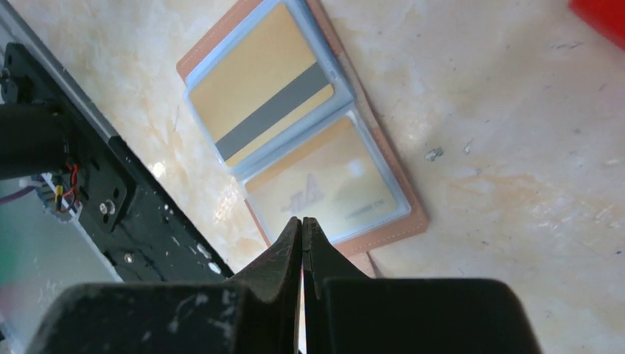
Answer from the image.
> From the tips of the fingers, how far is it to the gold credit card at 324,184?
About 0.040 m
